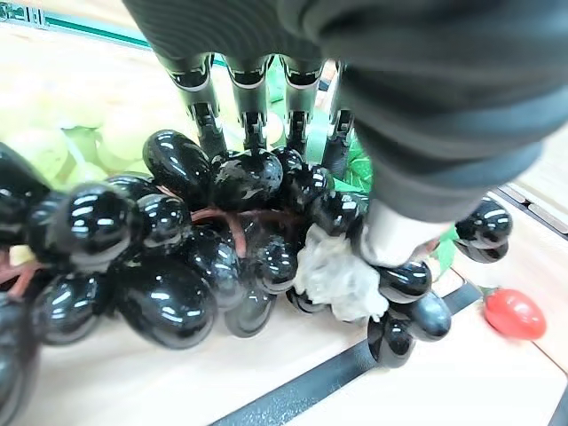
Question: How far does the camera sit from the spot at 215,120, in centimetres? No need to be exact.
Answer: 12 centimeters

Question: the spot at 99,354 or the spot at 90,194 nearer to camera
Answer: The spot at 90,194

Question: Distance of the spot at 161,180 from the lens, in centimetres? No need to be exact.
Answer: 10 centimeters

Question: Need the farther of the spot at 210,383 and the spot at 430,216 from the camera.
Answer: The spot at 210,383

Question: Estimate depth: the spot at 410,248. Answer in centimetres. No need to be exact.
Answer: 9 centimeters

